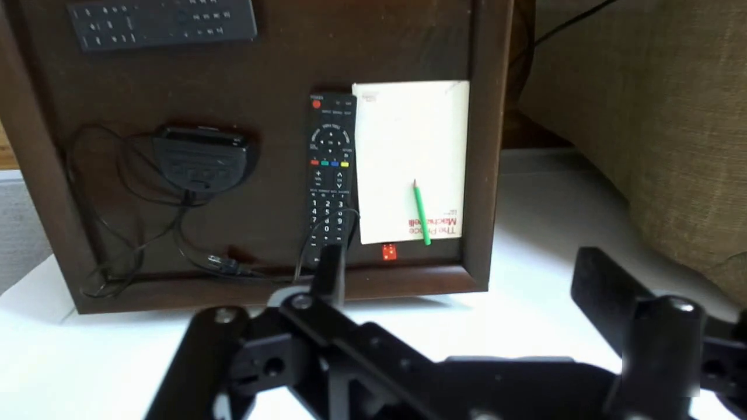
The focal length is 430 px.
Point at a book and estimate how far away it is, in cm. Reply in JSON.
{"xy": [406, 139], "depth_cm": 47.9}
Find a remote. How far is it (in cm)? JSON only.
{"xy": [164, 25], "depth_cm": 40.7}
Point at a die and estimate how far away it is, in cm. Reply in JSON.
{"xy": [388, 252], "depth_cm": 53.1}
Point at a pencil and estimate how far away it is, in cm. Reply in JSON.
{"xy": [421, 216], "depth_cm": 50.8}
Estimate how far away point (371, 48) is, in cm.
44.3
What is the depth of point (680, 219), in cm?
54.6
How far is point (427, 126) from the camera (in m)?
0.474
